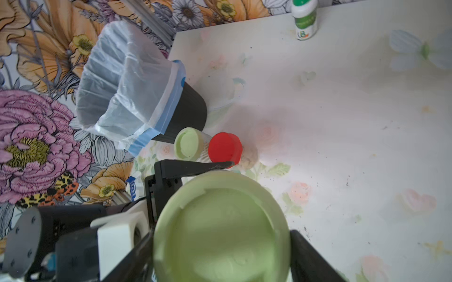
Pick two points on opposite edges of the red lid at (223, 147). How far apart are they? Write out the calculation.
True size ≈ 7.2 cm
Opposite edges: (209, 145), (243, 150)
Size in pixels = √((243 − 209)² + (150 − 145)²) = 34 px
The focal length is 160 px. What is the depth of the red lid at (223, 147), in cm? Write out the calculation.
Depth = focal length × true size ÷ size in pixels = 160 × 7.2 ÷ 34 = 33.9 cm
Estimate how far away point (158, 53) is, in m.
0.360
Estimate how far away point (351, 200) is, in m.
0.306
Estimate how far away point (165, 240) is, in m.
0.082
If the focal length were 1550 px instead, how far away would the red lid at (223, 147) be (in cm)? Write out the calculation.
Depth = focal length × true size ÷ size in pixels = 1550 × 7.2 ÷ 34 = 328.2 cm
